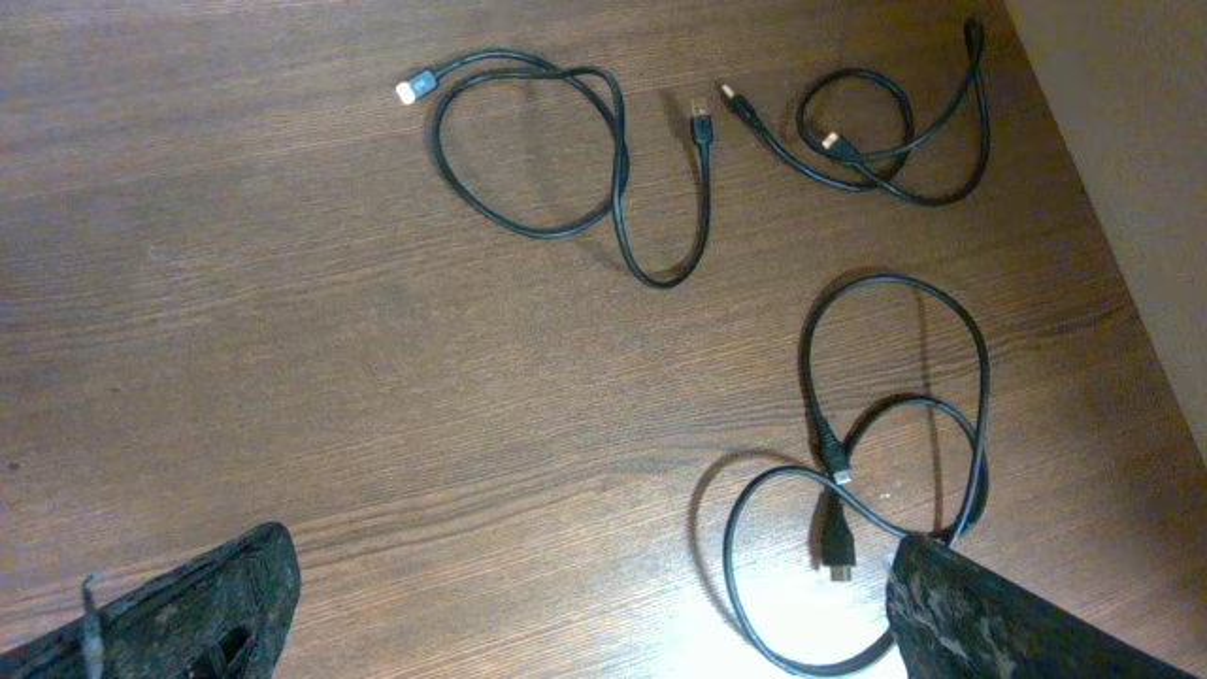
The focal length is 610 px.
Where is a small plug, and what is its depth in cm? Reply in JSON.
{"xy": [836, 530], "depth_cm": 42.1}
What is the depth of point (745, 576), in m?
0.406
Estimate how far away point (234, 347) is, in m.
0.384
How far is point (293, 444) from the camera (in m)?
0.378
